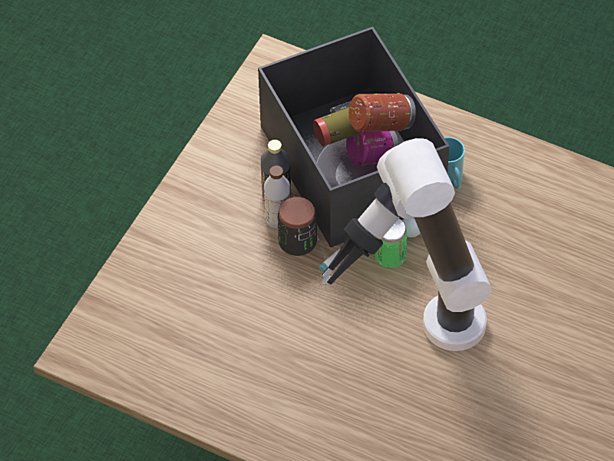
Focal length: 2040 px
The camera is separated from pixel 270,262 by 4.74 m.
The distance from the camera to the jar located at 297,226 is 4.65 m.
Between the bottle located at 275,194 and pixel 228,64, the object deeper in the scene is pixel 228,64.
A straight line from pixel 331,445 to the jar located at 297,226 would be 0.52 m long.
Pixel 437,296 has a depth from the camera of 4.64 m.
